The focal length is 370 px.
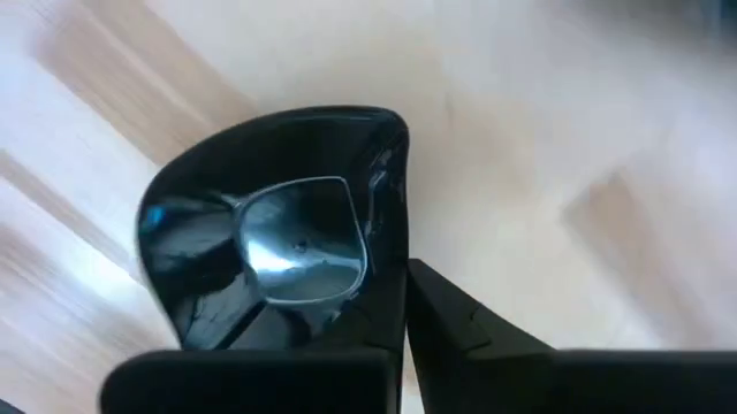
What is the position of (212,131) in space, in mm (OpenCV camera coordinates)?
(-51, -26, 122)

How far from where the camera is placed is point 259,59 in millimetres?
114

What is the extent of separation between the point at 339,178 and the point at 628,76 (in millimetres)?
92

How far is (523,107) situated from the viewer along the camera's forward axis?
0.381ft

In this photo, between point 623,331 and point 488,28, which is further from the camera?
point 623,331

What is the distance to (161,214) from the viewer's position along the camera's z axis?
4.49 inches

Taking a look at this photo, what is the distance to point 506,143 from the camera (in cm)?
12.0

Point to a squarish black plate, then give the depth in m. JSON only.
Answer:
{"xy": [276, 248], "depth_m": 0.114}

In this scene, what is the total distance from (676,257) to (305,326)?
0.133 metres

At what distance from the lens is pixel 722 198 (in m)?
0.125

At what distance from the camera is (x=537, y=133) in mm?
119

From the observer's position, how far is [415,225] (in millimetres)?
132

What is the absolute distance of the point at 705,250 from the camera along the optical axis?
0.132m

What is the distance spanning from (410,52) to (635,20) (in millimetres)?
65

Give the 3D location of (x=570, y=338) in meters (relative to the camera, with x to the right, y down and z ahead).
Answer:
(0.081, 0.051, 0.148)

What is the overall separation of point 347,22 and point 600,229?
10.9cm

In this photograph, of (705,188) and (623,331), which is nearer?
(705,188)
